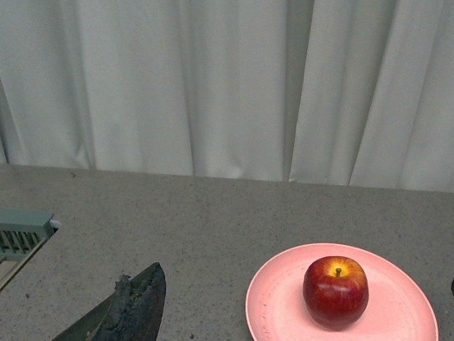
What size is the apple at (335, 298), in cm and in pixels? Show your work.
Physical size ≈ 8.3 cm
Opposite edges: (335, 256), (335, 329)
Size in the image = 329 - 256 = 73 px
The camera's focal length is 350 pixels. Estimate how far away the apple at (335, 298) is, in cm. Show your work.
Distance from the camera = focal length · physical size / size in the image = 350 · 8.3 / 73 = 39.8 cm
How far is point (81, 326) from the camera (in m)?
0.071
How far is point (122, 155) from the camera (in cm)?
70.8
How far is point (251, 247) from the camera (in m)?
0.543
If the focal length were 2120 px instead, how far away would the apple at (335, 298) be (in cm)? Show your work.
Distance from the camera = focal length · physical size / size in the image = 2120 · 8.3 / 73 = 241.0 cm
